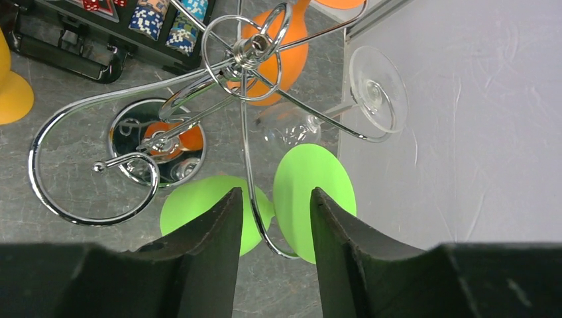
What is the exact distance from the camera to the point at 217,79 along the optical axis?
184 mm

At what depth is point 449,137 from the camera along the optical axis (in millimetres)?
478

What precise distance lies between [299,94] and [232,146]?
0.197 meters

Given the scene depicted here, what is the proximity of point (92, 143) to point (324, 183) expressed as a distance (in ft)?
1.208

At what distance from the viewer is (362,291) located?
5.6 cm

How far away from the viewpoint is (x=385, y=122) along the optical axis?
0.213 meters

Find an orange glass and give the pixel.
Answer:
(281, 56)

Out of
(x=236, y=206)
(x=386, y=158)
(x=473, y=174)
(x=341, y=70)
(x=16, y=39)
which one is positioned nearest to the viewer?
(x=236, y=206)

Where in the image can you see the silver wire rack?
(252,46)

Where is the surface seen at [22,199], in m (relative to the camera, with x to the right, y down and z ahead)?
(-0.323, 0.049, 0.357)

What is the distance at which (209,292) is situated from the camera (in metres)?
0.073

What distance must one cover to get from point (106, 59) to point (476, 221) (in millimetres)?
590

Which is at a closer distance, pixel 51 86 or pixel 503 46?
pixel 51 86

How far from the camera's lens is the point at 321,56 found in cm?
65.9

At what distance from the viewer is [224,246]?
0.307ft

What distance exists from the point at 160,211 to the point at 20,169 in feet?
0.583

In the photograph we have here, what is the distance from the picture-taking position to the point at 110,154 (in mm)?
406

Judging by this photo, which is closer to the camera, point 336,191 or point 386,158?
point 336,191

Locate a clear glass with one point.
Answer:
(374, 93)

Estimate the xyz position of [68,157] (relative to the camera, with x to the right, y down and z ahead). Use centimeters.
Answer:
(-28.7, -0.4, 38.7)
